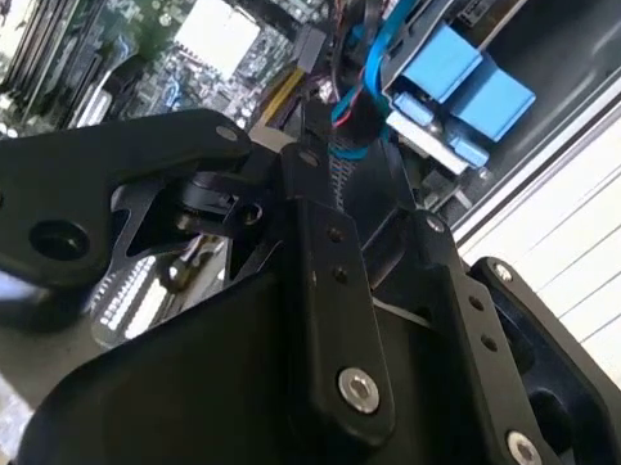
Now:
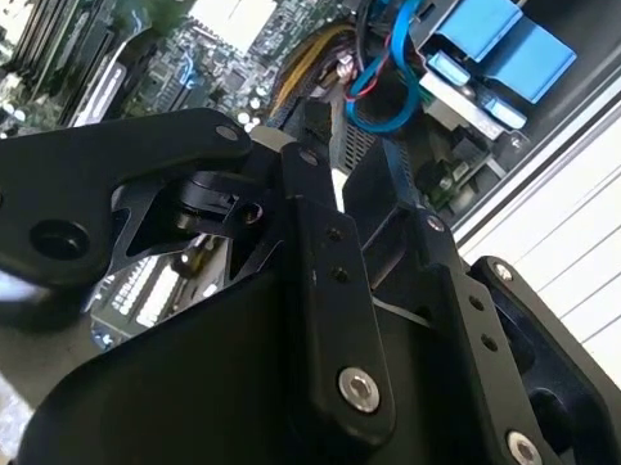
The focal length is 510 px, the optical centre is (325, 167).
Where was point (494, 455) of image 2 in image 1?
on the gripper
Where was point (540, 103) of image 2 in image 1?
[502, 141]
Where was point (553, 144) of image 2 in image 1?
[514, 180]
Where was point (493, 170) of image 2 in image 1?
[460, 201]
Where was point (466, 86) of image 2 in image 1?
[432, 123]
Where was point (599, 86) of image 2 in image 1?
[558, 126]
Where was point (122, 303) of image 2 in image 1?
[111, 318]
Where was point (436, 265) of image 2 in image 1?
on the gripper
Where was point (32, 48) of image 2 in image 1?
[23, 70]
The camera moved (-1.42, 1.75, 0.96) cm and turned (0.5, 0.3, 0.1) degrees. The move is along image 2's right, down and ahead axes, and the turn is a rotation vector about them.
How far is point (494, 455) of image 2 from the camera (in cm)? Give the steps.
Match in image 1: it moves with the camera, so can't triangulate
Depth by eye ≈ 6.4 cm
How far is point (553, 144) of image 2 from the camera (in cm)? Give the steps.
Match in image 1: (514, 180)
Lens distortion: small
With the camera's turn undone = (514, 180) rotated by (-0.5, -0.3, -0.1) degrees = (511, 184)
Disparity in x = 511 - 553 = -42 px
Pixels from centre = 511 - 325 = 186 px
Depth = (focal length × move right - pixels from centre × move ahead) / disparity = (510 × (-1.42) - 186 × 0.96) / (-42) = (-724.2 - 178.56) / (-42) = -902.76 / (-42) = 21.5 cm
